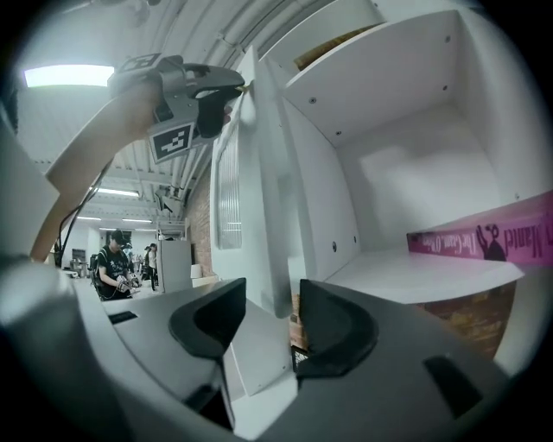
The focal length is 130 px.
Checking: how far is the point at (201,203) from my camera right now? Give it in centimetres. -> 174.3 centimetres.
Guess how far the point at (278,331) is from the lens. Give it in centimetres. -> 38.8 centimetres.
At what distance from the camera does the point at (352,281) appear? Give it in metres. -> 0.115 metres.
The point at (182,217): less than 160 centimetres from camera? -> No.
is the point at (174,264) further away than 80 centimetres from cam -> Yes.
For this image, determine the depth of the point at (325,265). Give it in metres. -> 0.143 metres.
